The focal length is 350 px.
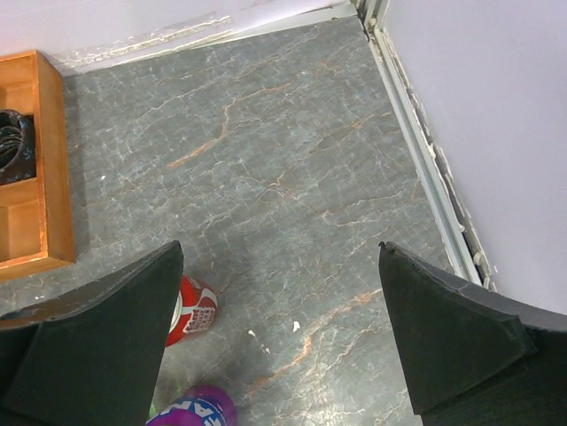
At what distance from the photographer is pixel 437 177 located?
0.459 metres

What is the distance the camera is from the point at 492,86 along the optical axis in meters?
0.329

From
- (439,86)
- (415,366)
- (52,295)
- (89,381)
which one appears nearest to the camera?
(89,381)

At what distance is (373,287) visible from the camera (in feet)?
1.227

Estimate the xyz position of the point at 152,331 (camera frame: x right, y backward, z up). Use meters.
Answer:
(-0.044, -0.116, -0.040)

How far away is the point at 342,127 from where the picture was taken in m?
0.429

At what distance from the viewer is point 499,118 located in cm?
33.4

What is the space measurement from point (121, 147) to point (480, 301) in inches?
17.19

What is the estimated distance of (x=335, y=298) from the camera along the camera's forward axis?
37.2 cm

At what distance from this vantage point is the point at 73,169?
0.420 m

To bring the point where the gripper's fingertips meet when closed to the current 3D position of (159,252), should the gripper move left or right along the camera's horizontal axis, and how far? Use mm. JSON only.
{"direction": "left", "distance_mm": 45}

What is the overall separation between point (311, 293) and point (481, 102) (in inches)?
10.44

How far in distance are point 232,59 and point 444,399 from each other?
0.465 m

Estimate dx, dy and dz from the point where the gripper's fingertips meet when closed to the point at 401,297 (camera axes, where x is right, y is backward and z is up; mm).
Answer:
(43, 29, -12)

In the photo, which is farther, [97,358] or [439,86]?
[439,86]

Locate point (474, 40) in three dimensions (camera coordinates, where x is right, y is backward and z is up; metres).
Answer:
(0.186, -0.333, 0.169)

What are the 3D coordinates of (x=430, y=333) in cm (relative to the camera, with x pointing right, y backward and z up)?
(4.2, -9.8, -3.4)

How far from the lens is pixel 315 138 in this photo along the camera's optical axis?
426 millimetres

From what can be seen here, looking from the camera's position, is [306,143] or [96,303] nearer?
[96,303]

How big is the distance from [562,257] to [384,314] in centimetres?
16.8

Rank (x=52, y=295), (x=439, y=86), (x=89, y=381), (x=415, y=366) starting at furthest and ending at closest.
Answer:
1. (x=439, y=86)
2. (x=52, y=295)
3. (x=415, y=366)
4. (x=89, y=381)

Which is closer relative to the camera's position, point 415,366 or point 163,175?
point 415,366

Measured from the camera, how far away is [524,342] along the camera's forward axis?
60 mm

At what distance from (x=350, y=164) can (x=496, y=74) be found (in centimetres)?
16.8

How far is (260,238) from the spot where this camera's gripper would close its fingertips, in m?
0.244

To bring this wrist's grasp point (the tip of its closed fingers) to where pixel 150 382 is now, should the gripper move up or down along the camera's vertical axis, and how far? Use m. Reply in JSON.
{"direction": "down", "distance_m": 0.039}

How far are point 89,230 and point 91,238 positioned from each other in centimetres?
1.1
